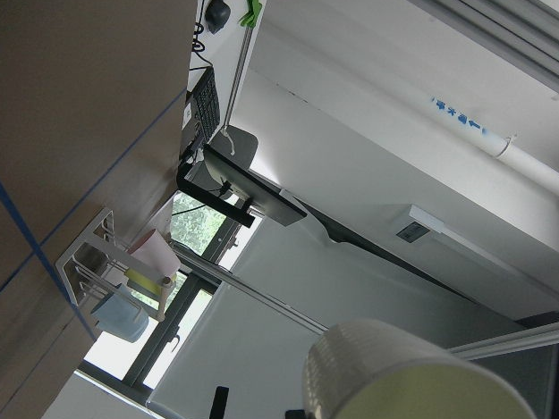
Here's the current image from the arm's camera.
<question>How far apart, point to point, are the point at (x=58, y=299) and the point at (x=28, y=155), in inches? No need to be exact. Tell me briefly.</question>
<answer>It comes to 17 inches.</answer>
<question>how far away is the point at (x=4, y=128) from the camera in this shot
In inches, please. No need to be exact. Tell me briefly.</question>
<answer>It's about 16 inches away.</answer>
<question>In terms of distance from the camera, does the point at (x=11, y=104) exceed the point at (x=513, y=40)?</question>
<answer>No.</answer>
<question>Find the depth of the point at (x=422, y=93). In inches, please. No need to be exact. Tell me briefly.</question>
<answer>96 inches or so.</answer>
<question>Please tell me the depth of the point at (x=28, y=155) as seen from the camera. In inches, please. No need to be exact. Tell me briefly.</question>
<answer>That's 18 inches.</answer>
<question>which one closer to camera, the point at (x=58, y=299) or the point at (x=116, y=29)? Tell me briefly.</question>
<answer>The point at (x=116, y=29) is closest.</answer>
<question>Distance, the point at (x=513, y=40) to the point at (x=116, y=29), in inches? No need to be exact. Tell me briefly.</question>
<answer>About 18 inches apart.</answer>
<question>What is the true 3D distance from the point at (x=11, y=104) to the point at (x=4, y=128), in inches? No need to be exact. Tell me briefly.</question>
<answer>~1 inch</answer>
